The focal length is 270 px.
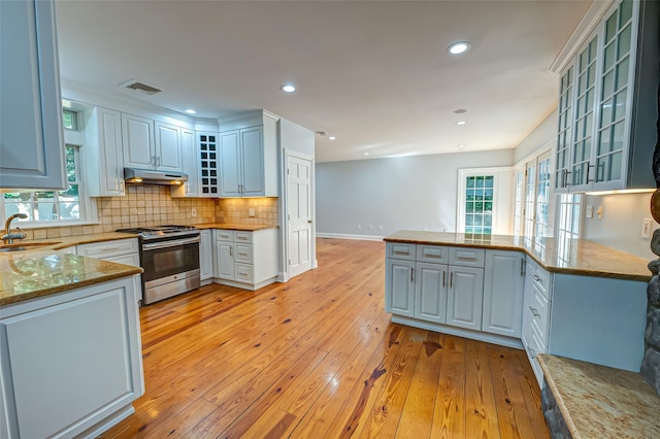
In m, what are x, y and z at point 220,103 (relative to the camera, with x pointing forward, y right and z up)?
(3.36, -1.37, 1.44)

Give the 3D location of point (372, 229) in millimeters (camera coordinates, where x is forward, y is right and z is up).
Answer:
(7895, 1250, -286)

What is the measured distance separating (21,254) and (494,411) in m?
3.38

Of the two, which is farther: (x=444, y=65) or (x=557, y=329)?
(x=444, y=65)

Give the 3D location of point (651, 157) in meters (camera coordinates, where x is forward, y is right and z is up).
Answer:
(1.39, 1.65, 0.32)

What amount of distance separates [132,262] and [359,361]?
273 centimetres

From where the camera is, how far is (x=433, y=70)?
251 cm

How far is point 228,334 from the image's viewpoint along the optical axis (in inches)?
100

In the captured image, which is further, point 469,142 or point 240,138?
point 469,142

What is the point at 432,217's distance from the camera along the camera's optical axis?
282 inches

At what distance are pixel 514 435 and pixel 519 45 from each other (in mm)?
2655

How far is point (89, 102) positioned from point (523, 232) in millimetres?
7080

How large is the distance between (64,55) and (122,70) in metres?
0.38

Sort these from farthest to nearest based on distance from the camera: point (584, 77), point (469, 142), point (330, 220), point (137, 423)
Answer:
point (330, 220) > point (469, 142) > point (584, 77) > point (137, 423)

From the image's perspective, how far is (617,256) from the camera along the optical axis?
188cm

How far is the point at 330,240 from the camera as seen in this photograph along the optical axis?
26.0 feet

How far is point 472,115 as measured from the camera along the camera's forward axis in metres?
3.85

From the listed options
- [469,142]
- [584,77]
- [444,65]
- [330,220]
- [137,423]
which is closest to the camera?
[137,423]

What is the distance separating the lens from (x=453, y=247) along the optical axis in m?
2.43

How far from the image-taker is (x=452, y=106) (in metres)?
3.46

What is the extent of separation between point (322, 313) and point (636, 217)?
8.82ft

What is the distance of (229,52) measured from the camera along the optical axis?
7.18 ft

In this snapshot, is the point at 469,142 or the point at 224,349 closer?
the point at 224,349
